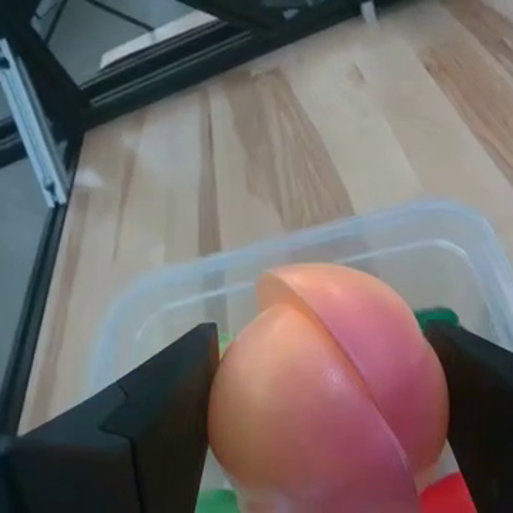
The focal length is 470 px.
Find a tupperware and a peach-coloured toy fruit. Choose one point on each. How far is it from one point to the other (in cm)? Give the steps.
Tupperware: pixel (391, 251), depth: about 19.2 cm
Peach-coloured toy fruit: pixel (329, 385), depth: about 7.6 cm
Difference across the image: about 4.5 cm
Depth difference = 19.2 - 7.6 = 11.6 cm
Distance = sqrt(difference across the image^2 + depth difference^2) = sqrt(4.5^2 + 11.6^2) = 12.4 cm
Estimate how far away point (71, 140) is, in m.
0.468
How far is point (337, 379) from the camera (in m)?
0.076
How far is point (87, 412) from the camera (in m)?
0.065
